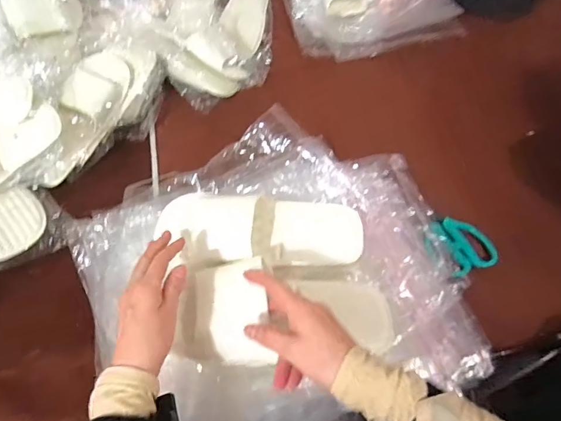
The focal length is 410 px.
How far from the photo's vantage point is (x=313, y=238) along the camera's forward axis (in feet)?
1.821

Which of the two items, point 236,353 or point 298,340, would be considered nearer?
point 298,340

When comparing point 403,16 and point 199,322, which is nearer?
point 199,322

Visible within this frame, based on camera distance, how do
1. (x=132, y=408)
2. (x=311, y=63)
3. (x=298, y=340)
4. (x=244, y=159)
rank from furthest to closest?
1. (x=311, y=63)
2. (x=244, y=159)
3. (x=298, y=340)
4. (x=132, y=408)

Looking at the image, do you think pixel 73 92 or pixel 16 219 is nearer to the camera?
pixel 16 219

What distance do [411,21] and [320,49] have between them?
0.200m

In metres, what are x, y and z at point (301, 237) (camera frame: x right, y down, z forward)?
(0.026, 0.036, 0.554)

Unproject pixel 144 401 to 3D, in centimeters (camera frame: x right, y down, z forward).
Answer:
(-11.5, 16.0, 33.8)

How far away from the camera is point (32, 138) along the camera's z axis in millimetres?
587

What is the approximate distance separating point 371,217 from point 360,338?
0.162 metres

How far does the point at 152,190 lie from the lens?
0.646m

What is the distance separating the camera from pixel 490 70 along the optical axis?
88.5cm

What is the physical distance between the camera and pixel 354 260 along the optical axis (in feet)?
1.768

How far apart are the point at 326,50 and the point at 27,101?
0.588m

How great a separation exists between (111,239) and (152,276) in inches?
6.00

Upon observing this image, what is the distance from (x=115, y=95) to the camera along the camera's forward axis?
660 millimetres

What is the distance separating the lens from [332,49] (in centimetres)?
87.8

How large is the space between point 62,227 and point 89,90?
0.779 ft

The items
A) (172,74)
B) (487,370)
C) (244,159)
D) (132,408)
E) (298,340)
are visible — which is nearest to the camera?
(132,408)

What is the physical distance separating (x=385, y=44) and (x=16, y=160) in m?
0.753

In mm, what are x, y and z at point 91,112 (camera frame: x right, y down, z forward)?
(-309, -160, 627)

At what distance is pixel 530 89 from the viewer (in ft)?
2.820

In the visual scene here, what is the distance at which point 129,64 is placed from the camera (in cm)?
67.9
